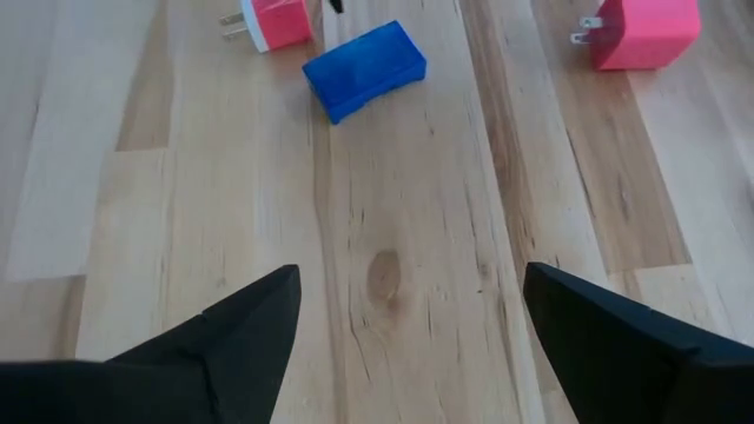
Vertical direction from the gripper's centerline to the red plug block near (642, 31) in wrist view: up
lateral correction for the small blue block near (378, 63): left
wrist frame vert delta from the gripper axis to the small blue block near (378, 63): 2.3 inches up
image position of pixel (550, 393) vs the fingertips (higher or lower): lower
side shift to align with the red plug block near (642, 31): 4.8 inches right
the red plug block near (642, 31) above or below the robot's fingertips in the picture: above
